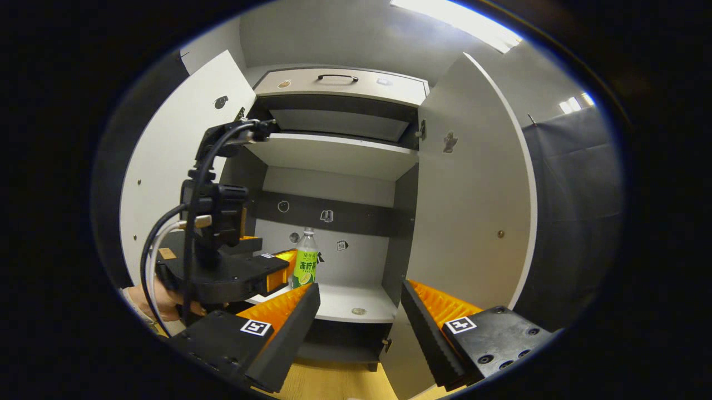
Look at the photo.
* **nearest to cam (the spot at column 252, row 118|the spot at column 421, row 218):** spot at column 421, row 218
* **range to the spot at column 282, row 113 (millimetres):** 490
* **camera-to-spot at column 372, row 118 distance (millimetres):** 502
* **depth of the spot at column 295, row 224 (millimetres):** 553
